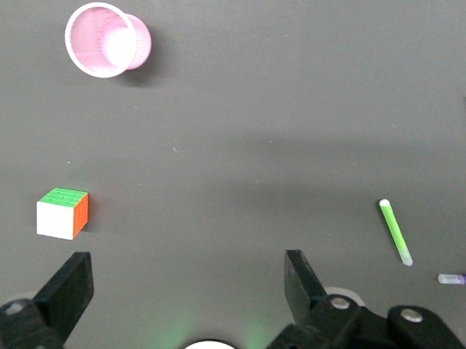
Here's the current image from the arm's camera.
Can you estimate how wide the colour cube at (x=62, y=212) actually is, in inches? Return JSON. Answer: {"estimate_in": 3.4}
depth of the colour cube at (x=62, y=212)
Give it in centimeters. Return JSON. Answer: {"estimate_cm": 53.0}
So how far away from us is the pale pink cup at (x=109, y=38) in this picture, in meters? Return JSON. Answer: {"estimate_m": 0.488}
